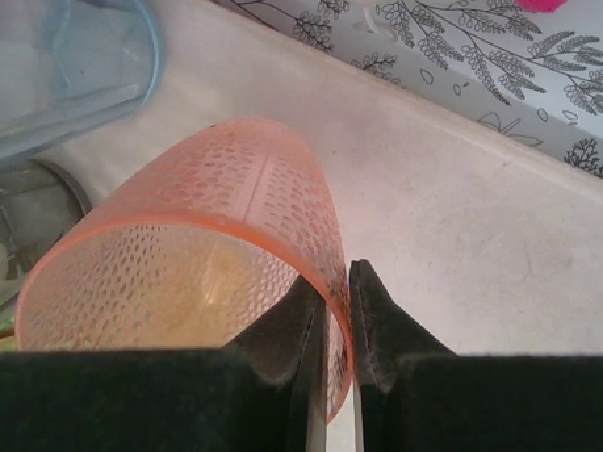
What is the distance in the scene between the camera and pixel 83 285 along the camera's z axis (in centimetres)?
13.8

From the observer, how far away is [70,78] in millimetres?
166

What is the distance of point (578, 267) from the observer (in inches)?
8.02

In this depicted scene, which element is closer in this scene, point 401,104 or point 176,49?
point 401,104

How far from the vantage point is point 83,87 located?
0.175m

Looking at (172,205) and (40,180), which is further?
(40,180)

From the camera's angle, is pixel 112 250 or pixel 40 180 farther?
pixel 40 180

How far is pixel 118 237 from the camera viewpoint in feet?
0.479

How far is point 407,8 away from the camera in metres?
0.194

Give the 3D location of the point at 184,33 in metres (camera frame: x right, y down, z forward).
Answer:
(-0.049, -0.081, 0.218)

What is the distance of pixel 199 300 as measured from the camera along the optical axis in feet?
0.584

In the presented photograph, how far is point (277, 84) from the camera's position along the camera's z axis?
21.4 centimetres

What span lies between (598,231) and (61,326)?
0.189m

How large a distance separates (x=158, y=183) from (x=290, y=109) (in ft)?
0.356

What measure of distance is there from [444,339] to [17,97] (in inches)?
7.31

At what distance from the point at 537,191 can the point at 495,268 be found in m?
0.038

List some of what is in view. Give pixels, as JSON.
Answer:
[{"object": "pink glass", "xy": [175, 243]}]

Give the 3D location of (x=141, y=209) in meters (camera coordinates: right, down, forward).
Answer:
(-0.032, -0.003, 0.108)
